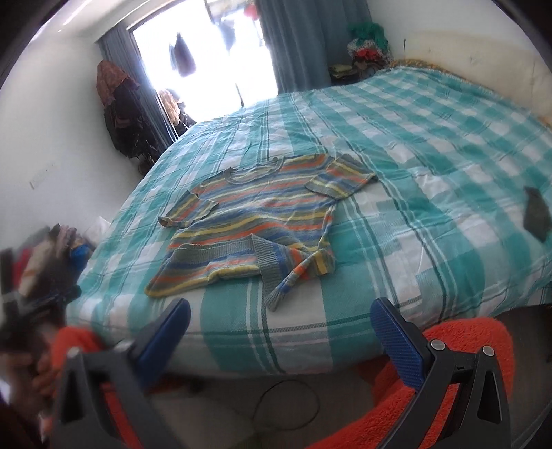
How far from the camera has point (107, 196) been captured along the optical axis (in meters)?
1.778

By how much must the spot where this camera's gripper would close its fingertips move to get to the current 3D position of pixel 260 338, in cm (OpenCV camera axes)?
(-2.4, 9.1, 12.1)

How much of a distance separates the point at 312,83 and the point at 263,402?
257.0 centimetres

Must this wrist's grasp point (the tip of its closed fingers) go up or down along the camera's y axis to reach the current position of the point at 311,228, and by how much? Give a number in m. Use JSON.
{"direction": "up", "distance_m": 0.053}

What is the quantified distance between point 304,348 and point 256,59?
9.598 ft

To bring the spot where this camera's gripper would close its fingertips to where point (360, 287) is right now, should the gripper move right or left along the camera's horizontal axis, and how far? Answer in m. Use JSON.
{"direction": "right", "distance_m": 0.106}

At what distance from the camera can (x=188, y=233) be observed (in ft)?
1.349

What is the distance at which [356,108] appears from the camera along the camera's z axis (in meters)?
0.871

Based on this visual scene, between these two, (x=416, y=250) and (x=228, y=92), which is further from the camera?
(x=228, y=92)

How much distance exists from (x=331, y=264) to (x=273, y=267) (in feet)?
0.251

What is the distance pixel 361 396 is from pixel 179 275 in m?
0.587

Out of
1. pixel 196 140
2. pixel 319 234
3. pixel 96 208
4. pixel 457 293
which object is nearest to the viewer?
pixel 457 293

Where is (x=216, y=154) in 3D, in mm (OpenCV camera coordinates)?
(-248, -330, 779)

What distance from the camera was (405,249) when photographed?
0.922ft

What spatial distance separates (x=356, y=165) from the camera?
0.484 metres

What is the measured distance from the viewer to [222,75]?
2.208 meters

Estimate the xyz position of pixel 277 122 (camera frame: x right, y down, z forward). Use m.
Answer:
(-0.006, -0.554, 0.927)

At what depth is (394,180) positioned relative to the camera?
41.9cm

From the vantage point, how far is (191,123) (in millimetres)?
2717

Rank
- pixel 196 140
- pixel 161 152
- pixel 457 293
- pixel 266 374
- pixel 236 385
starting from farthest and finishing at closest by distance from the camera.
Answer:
pixel 161 152 → pixel 196 140 → pixel 236 385 → pixel 266 374 → pixel 457 293

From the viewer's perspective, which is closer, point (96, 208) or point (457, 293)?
point (457, 293)

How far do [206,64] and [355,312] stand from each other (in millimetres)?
3330

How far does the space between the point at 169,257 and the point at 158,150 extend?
7.847 feet

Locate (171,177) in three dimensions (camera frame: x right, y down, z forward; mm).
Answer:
(-429, -243, 755)

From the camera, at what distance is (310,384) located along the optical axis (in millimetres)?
533

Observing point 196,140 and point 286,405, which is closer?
point 286,405

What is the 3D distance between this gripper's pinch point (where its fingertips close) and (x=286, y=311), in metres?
0.140
